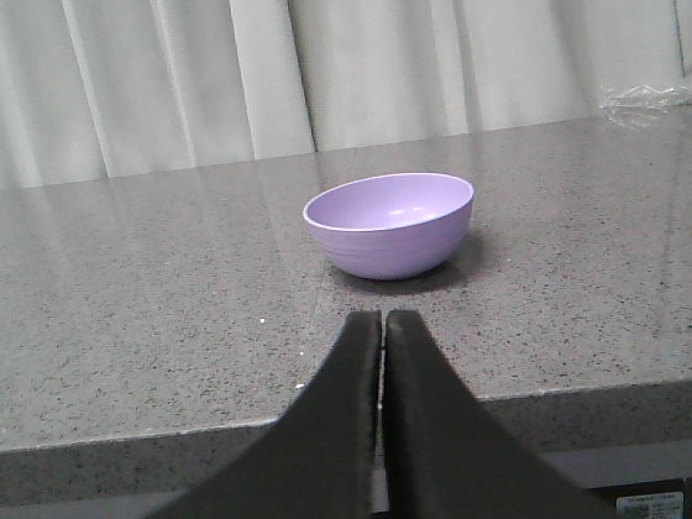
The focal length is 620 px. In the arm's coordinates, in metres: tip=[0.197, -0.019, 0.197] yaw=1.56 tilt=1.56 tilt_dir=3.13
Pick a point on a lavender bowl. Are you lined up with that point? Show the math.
Lavender bowl: pixel (365, 215)
Spot straight below the gripper: below the picture
Offset right in the picture ≈ -0.031 m
Offset up in the picture ≈ 0.387 m
Picture right, in the arm's axes = (cos(yaw), sin(yaw)) = (cos(1.56), sin(1.56)) = (0.011, 1.000)
Picture up, in the arm's axes = (-sin(yaw), cos(yaw)) = (-1.000, 0.011)
Move = offset right × picture right + offset up × picture up = -0.031 × (0.011, 1.000) + 0.387 × (-1.000, 0.011) = (-0.387, -0.027) m
Goal = tip + move = (0.197, -0.019) + (-0.387, -0.027) = (-0.190, -0.046) m
Distance to move = √((-0.387)² + (-0.027)²) = 0.388 m
Lined up (within 0.02 m)? 0.388 ≥ 0.02, so no
